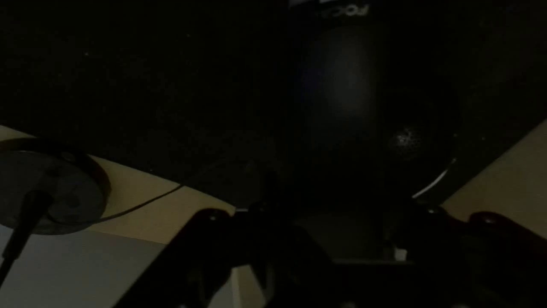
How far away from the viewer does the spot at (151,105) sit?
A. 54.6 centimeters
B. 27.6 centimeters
B

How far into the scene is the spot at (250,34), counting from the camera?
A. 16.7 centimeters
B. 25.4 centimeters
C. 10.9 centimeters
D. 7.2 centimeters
B

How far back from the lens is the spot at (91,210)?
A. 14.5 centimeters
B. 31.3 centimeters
B

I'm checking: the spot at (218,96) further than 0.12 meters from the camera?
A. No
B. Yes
B

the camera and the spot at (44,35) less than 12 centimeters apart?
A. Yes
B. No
B

